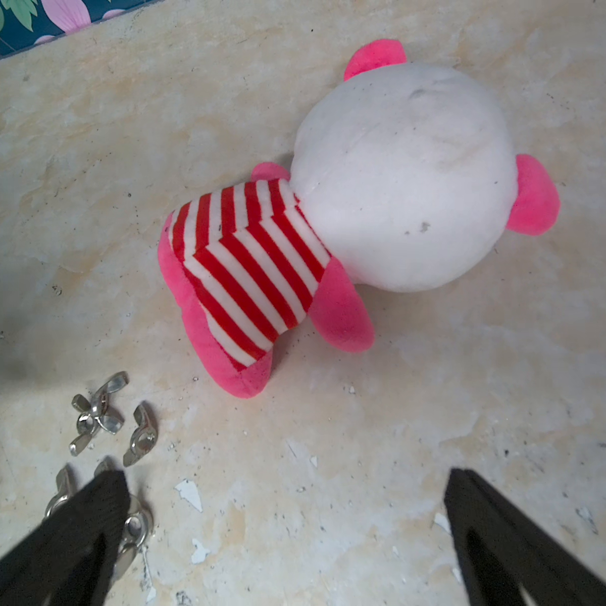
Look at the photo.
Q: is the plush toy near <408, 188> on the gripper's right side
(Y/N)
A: Y
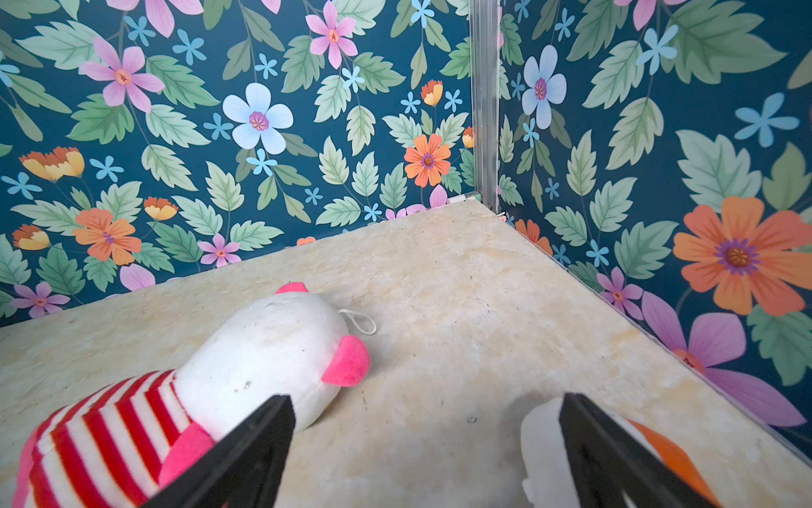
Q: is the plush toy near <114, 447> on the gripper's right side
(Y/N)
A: N
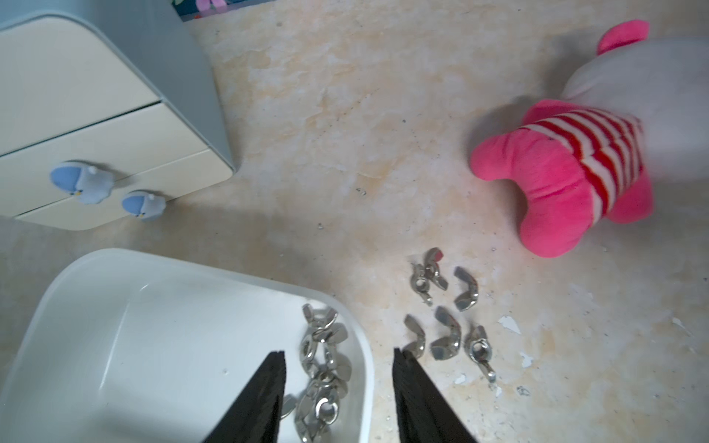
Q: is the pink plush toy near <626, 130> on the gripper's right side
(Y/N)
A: Y
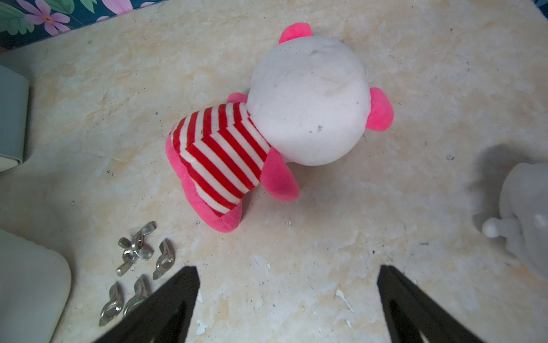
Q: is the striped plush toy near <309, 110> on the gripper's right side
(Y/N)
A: Y
